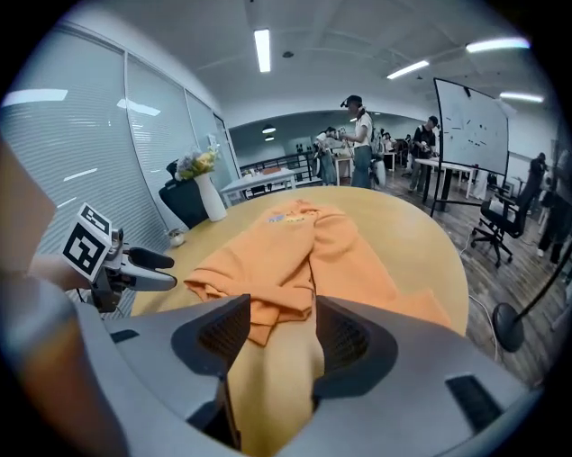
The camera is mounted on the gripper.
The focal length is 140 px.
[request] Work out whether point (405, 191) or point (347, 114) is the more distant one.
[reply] Point (347, 114).
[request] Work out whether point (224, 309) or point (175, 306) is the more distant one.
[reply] Point (175, 306).
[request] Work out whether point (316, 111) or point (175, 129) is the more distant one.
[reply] Point (316, 111).
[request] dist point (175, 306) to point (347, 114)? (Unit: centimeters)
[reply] 563 centimetres.
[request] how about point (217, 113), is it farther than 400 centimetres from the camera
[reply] No.
